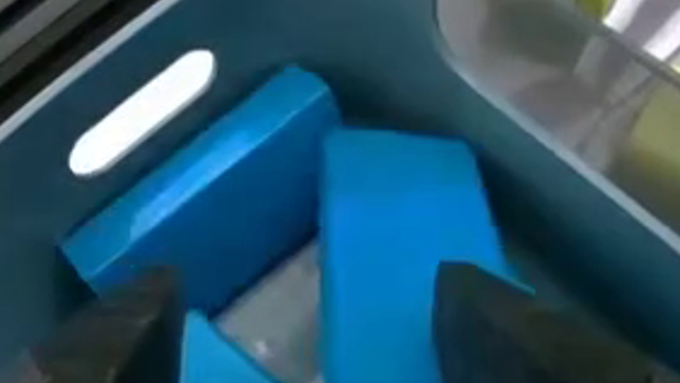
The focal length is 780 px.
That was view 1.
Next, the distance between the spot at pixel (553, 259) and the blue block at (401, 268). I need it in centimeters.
4.5
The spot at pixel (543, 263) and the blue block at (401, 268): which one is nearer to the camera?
blue block at (401, 268)
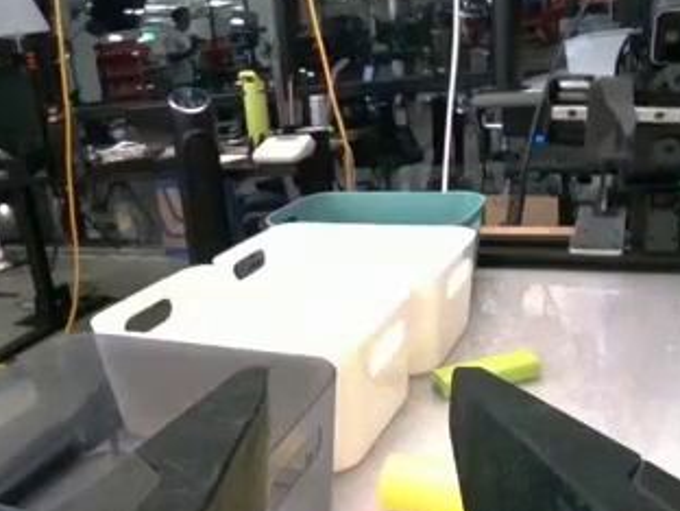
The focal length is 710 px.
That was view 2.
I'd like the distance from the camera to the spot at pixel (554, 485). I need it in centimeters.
7.2
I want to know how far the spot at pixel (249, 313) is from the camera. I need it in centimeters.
55.0
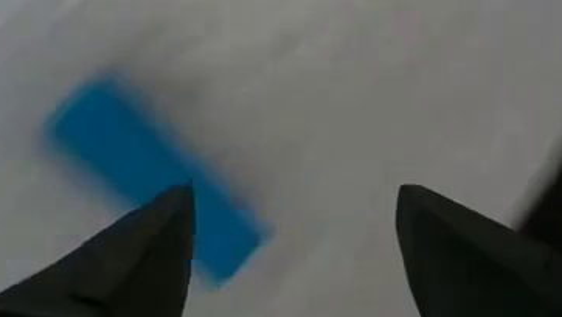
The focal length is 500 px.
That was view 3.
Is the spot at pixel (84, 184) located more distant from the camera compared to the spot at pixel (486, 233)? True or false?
True.
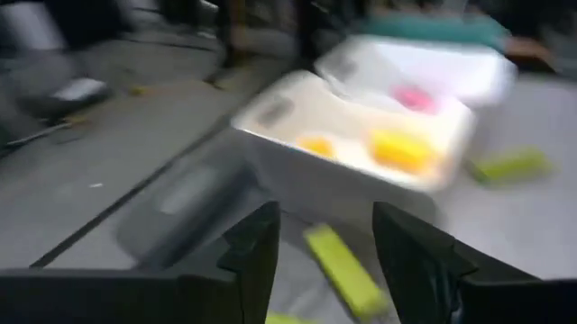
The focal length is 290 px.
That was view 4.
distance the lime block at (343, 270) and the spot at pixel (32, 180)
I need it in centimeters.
234.9
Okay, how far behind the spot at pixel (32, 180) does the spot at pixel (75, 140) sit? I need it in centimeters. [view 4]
32.3
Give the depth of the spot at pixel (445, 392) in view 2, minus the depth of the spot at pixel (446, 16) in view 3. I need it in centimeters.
29.6
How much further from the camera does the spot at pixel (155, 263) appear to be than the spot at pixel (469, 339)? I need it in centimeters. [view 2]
319.6
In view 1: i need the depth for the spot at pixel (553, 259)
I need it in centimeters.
16.1
